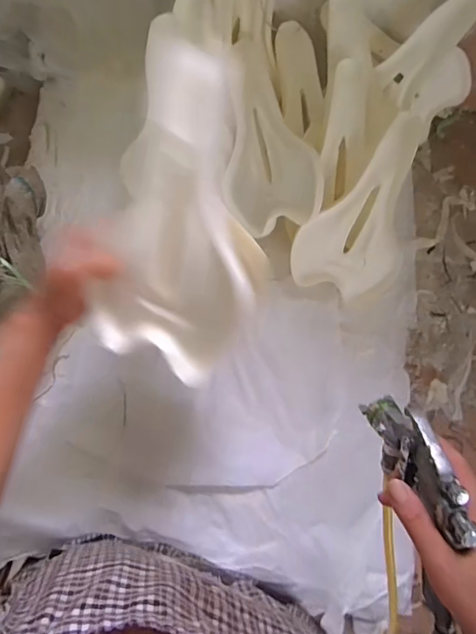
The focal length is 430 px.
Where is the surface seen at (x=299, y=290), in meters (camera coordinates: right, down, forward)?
(0.091, -0.042, 0.637)

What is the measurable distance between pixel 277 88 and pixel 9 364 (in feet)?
1.733

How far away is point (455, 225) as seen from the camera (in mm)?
692

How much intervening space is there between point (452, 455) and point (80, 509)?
0.440 metres

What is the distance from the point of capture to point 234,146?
0.599 m

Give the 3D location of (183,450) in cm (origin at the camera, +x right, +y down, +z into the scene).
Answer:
(-7.6, 18.0, 61.1)

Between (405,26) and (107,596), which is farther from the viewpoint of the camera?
(405,26)

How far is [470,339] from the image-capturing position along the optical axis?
0.655 meters

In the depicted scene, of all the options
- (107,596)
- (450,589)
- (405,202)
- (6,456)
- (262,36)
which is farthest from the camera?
(405,202)

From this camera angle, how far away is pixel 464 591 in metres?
0.325

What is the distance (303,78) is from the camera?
2.023ft

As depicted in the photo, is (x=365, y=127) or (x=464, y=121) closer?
(x=365, y=127)

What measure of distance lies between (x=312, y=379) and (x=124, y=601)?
16.02 inches

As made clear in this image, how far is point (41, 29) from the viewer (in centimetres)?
67.4

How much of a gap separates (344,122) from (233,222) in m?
0.284

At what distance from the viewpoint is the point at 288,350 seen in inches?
25.13

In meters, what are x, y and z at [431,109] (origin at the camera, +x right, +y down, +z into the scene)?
(0.303, -0.327, 0.655)

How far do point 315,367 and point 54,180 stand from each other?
513mm

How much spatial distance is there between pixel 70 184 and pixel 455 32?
60.5 cm

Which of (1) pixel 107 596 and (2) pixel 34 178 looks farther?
(2) pixel 34 178

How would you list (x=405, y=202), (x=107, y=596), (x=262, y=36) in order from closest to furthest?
(x=107, y=596) < (x=262, y=36) < (x=405, y=202)

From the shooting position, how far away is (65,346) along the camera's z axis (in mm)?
632

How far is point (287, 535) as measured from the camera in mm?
592
